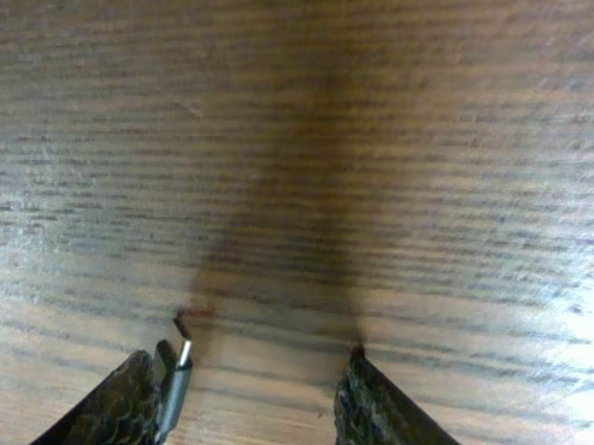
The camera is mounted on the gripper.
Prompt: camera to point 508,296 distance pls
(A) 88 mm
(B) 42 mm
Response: (A)

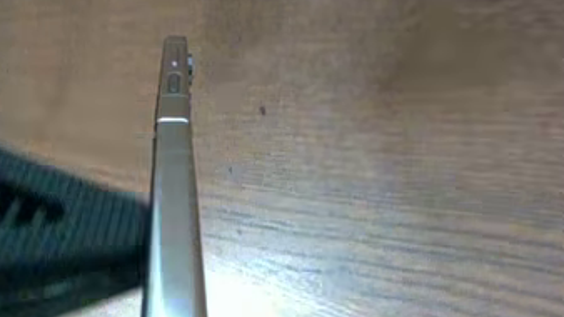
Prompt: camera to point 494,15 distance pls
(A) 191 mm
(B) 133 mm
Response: (A)

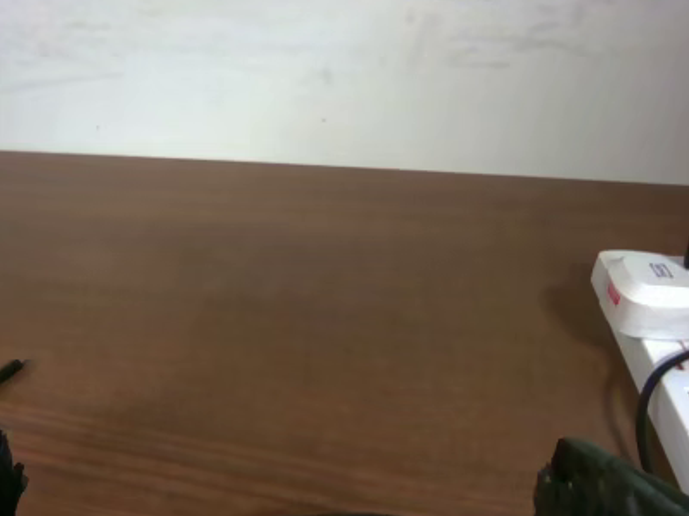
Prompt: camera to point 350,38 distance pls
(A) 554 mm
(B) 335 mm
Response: (A)

